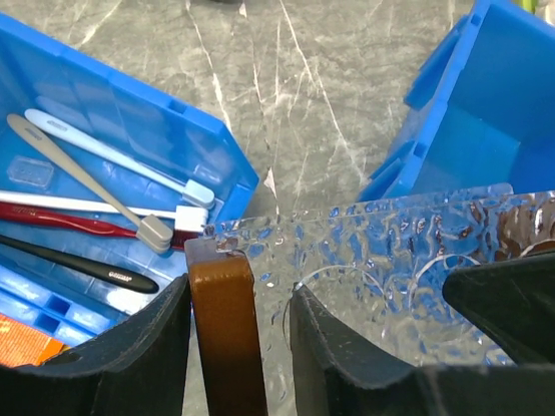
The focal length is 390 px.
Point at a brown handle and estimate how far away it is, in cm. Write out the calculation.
Position in the image: (227, 341)
Opposite edges: (198, 341), (258, 333)
Apparent span = sqrt((258 - 198)**2 + (341 - 333)**2) = 61 px
Physical span ~ 1.8 cm
Depth = focal length * physical span / apparent span = 390 * 1.8 / 61 = 11.5 cm
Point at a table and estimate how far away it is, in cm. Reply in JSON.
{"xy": [293, 80], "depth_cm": 40.5}
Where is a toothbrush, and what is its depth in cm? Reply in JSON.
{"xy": [82, 178], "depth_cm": 33.0}
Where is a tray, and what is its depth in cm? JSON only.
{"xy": [413, 261], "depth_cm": 15.6}
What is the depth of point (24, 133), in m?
0.337
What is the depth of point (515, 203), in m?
0.161
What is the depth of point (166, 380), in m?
0.094
